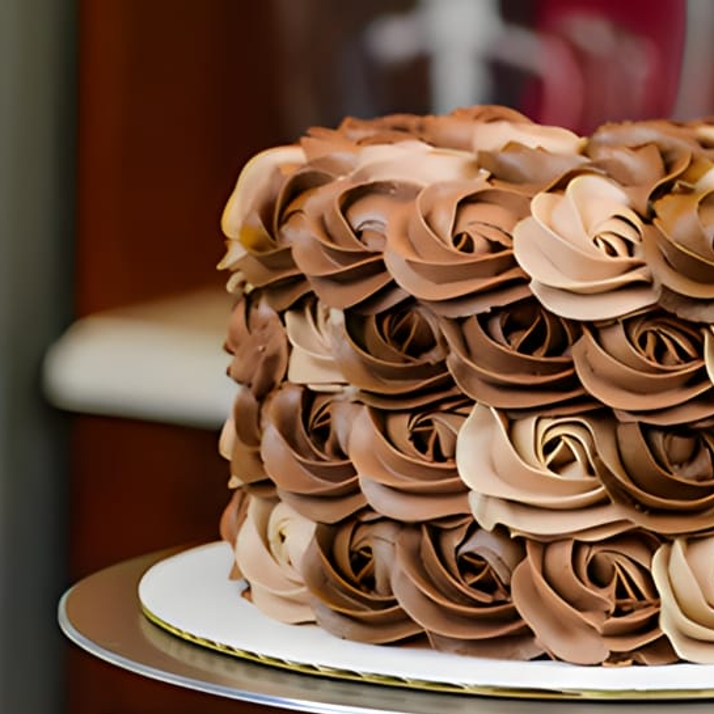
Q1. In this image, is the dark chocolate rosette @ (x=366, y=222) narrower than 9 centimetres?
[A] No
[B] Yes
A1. B

